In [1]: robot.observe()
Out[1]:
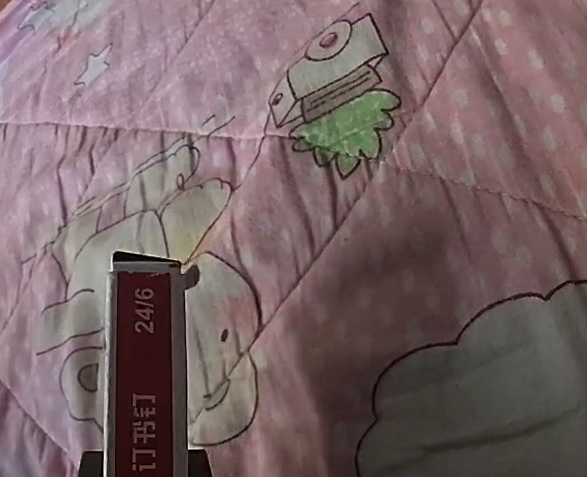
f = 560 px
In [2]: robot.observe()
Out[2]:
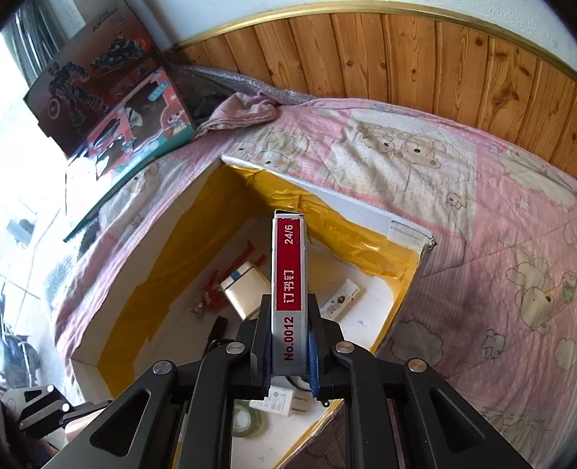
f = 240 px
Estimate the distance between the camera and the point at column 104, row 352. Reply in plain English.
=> Roughly 19.6 centimeters from the viewpoint.
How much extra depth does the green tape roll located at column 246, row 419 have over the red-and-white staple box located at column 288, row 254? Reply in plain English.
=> Estimated 9.7 centimeters.
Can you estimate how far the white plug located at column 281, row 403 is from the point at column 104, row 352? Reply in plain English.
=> roughly 21.4 centimeters
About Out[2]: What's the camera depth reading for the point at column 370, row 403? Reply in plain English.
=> I'd estimate 5.1 centimeters.
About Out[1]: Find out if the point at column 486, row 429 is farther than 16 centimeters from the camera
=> No.
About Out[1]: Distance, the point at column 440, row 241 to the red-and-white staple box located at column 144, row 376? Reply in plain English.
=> Somewhere around 7.4 centimeters.
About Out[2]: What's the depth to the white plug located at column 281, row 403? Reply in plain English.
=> Approximately 18.9 centimeters.
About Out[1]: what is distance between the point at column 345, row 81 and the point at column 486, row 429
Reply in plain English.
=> I get 10.4 centimeters.
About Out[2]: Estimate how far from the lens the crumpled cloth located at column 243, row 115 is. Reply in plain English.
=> It's about 45.7 centimeters away.
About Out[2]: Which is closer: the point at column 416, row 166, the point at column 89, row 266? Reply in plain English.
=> That's the point at column 416, row 166.
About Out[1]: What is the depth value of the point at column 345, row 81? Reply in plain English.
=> Maybe 16.5 centimeters.
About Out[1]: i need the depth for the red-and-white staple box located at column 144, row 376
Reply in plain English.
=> It's roughly 9.6 centimeters from the lens.
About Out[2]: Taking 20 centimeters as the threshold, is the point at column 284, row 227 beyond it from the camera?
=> No.
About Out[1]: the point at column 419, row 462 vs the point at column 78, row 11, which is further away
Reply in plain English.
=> That's the point at column 78, row 11.
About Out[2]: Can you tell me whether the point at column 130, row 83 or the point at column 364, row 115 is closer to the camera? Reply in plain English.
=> The point at column 364, row 115, by the look of it.
